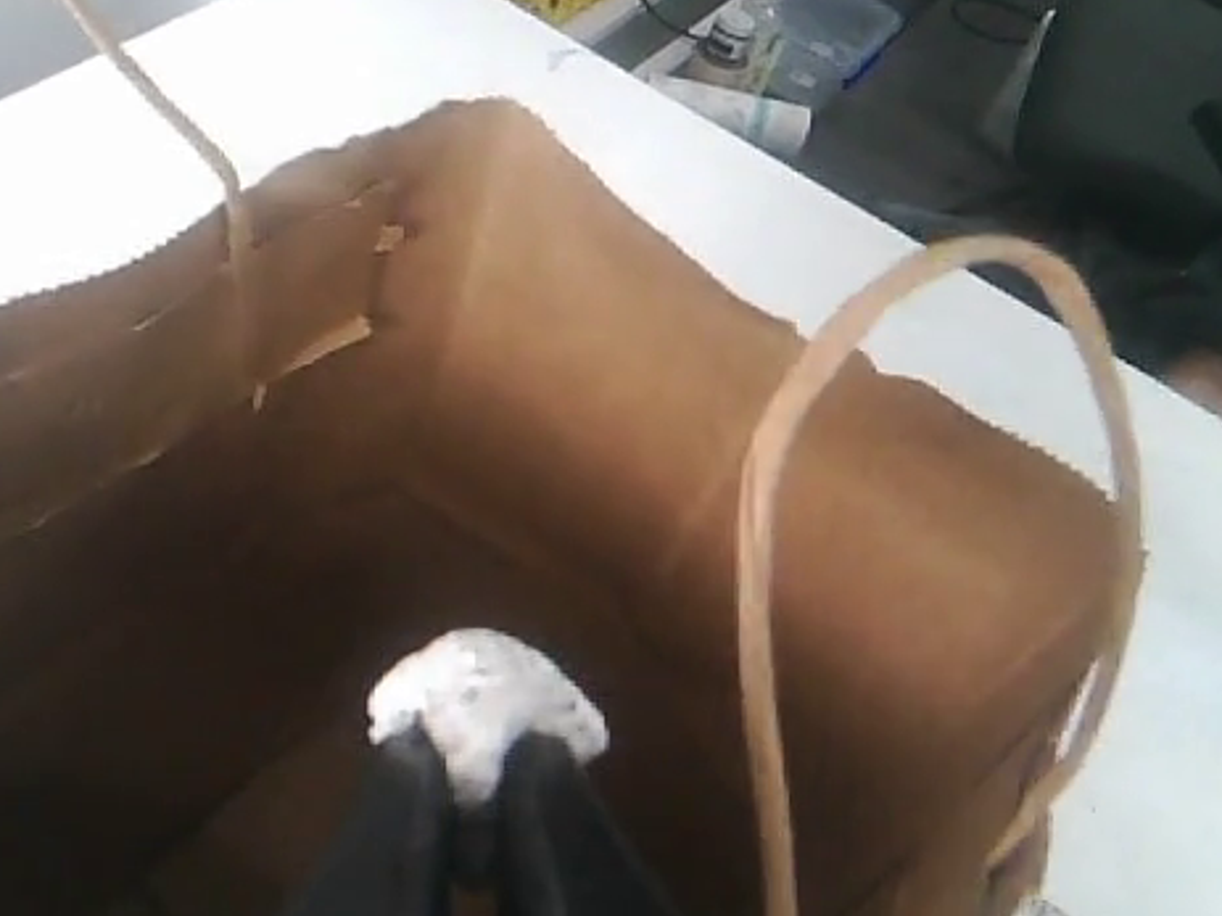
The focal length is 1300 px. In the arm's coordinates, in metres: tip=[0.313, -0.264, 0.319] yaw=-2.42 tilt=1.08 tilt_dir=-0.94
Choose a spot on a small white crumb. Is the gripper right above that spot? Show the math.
Small white crumb: at (476, 687)
Where the gripper would land: below the image
Gap right in the image ~ -0.003 m
Gap up in the image ~ 0.007 m
Image right, in the arm's axes = (cos(yaw), sin(yaw)) = (cos(-2.42), sin(-2.42)) = (-0.751, -0.661)
Image up, in the arm's axes = (-sin(yaw), cos(yaw)) = (0.661, -0.751)
Move = gap right * image right + gap up * image up = -0.003 * (-0.751, -0.661) + 0.007 * (0.661, -0.751) = (0.007, -0.003) m
New position = tip + move = (0.313, -0.264) + (0.007, -0.003) = (0.320, -0.267) m
Distance to move = sqrt(0.007**2 + (-0.003)**2) = 0.008 m
Lined up (within 0.02 m)? 0.008 < 0.02, so yes
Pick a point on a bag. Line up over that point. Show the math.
Bag: at (25, 640)
Where the gripper would land: below the image
Gap right in the image ~ -0.070 m
Gap up in the image ~ 0.098 m
Image right, in the arm's axes = (cos(yaw), sin(yaw)) = (cos(-2.42), sin(-2.42)) = (-0.751, -0.661)
Image up, in the arm's axes = (-sin(yaw), cos(yaw)) = (0.661, -0.751)
Move = gap right * image right + gap up * image up = -0.070 * (-0.751, -0.661) + 0.098 * (0.661, -0.751) = (0.117, -0.027) m
New position = tip + move = (0.313, -0.264) + (0.117, -0.027) = (0.430, -0.291) m
Distance to move = sqrt(0.117**2 + (-0.027)**2) = 0.120 m
Lined up before moving (within 0.02 m)? 0.120 >= 0.02, so no
